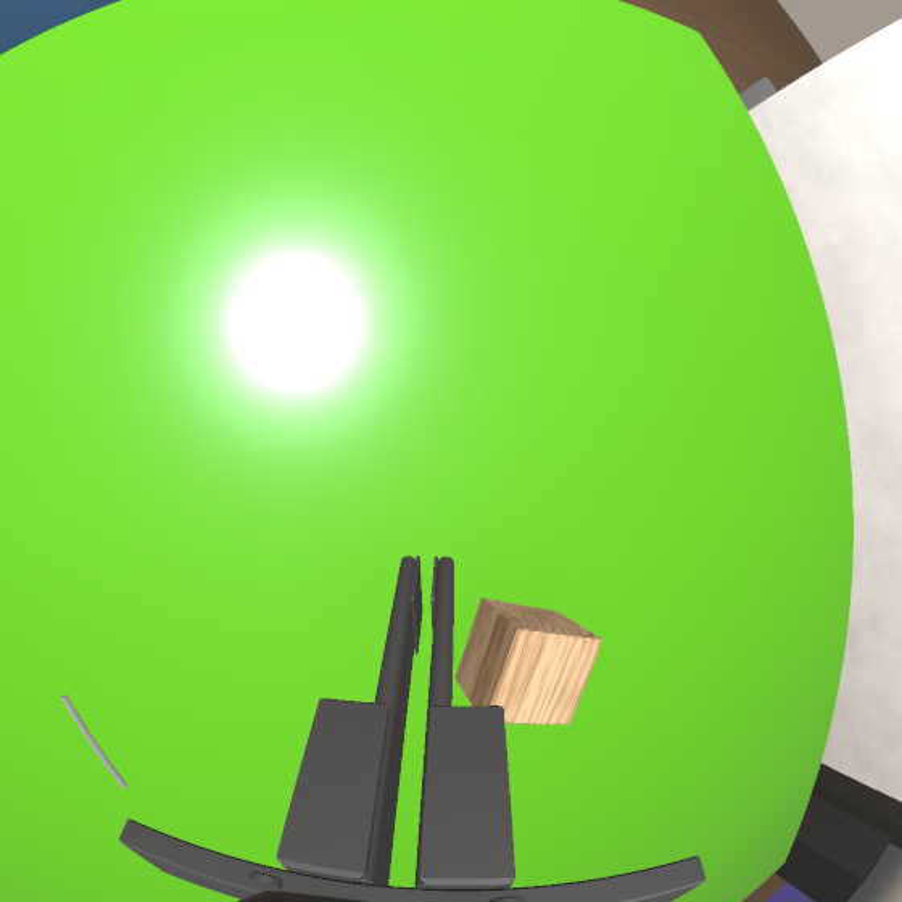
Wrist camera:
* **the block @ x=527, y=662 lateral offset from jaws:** right: 32 millimetres
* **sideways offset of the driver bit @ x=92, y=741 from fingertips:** left: 141 millimetres
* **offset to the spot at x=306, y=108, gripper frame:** left: 55 millimetres, then up: 174 millimetres, then forward: 71 millimetres
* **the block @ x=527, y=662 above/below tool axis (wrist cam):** down: 19 millimetres
